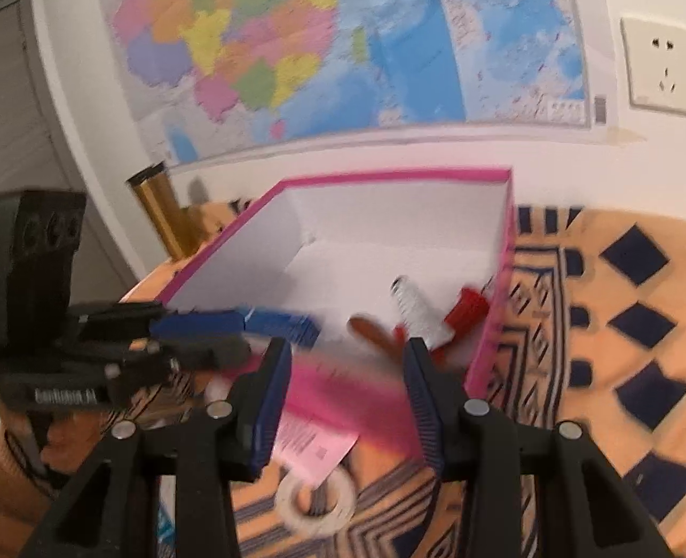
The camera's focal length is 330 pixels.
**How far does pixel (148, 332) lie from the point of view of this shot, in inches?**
It's 7.3 inches away.

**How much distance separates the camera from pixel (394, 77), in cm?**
Roughly 30.7 centimeters from the viewpoint.

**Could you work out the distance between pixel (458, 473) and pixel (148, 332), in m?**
0.195 meters or so.

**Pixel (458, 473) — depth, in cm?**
The camera is 6.5 centimeters from pixel (458, 473).

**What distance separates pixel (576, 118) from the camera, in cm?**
Roughly 22.8 centimeters.

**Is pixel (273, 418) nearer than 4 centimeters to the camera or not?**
no

